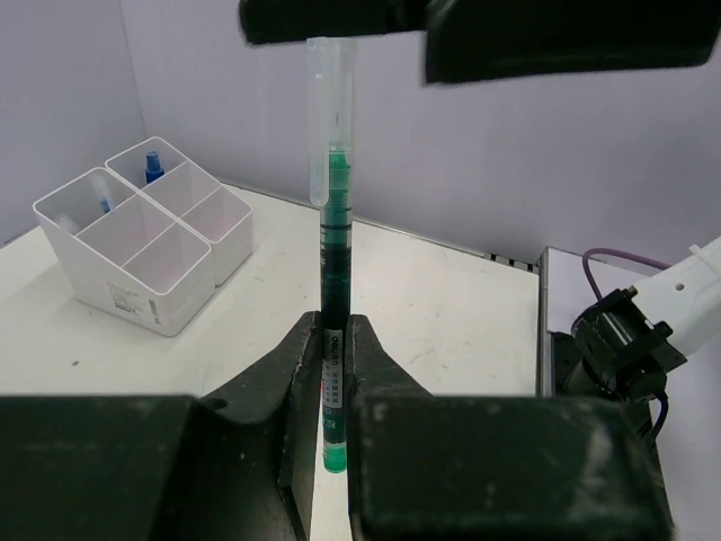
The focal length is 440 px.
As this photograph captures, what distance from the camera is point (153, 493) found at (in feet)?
0.104

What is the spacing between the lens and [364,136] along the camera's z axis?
2.257 ft

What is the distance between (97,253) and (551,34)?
466 millimetres

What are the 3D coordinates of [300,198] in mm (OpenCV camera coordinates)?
(-93, -137, 799)

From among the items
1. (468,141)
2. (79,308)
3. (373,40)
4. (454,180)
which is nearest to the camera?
(79,308)

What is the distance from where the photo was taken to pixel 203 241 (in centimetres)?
51.9

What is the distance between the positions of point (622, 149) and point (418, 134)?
0.275m

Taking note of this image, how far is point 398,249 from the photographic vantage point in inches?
26.50

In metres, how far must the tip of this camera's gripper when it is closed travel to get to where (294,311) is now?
0.415

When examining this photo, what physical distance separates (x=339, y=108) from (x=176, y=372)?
426 mm

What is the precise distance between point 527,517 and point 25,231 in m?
0.789

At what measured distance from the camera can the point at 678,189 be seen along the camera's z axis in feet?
1.955

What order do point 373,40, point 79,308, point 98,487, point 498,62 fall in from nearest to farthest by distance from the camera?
point 98,487 < point 498,62 < point 79,308 < point 373,40

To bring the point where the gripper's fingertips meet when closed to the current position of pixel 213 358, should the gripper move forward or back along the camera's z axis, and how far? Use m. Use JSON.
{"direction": "forward", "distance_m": 0.341}

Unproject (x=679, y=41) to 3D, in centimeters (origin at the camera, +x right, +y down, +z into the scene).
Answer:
(7.5, -5.3, 10.0)

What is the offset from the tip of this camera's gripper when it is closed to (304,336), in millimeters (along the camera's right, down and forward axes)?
(-7, 0, -31)

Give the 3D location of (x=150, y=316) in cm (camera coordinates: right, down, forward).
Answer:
(-22.3, 4.6, 48.6)

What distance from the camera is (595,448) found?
3.2 centimetres

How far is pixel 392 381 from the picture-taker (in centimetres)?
8.8

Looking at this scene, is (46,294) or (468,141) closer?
(46,294)

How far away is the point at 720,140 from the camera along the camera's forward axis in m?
0.544

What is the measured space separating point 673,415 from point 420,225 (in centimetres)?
43.1

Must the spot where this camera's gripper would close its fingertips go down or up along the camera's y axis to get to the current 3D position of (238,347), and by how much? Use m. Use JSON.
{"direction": "down", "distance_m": 0.067}

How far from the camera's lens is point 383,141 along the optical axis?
0.682 meters

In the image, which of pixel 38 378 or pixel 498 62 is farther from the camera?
pixel 38 378

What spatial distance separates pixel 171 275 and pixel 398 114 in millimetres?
390

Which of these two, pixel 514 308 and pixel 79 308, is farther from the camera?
pixel 514 308
